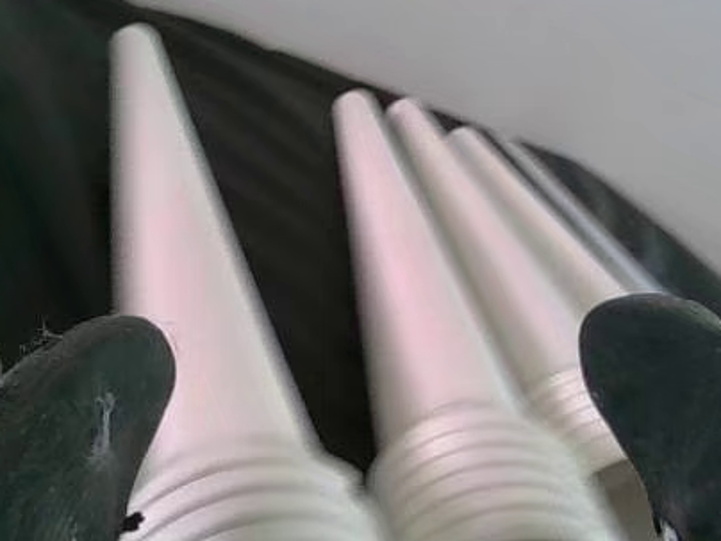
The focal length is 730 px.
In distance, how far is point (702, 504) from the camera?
0.074m

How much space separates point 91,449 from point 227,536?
6.1 cm

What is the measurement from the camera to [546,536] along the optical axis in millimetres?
156

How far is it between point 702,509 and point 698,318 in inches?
0.93

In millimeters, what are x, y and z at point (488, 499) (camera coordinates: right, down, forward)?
(29, 52, 166)

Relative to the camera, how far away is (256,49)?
0.572m

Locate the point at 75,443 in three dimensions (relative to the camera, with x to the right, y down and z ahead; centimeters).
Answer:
(-2.8, 1.7, 7.0)

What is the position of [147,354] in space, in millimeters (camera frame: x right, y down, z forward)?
(-28, 11, 92)

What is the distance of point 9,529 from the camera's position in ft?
0.192

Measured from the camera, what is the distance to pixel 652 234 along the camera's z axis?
641 millimetres

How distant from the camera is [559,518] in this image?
16.0cm

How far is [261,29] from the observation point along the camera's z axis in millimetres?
570

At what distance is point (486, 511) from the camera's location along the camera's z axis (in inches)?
6.43

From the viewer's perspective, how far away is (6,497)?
0.060 m

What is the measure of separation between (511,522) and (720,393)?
0.094 m

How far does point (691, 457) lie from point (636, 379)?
13mm
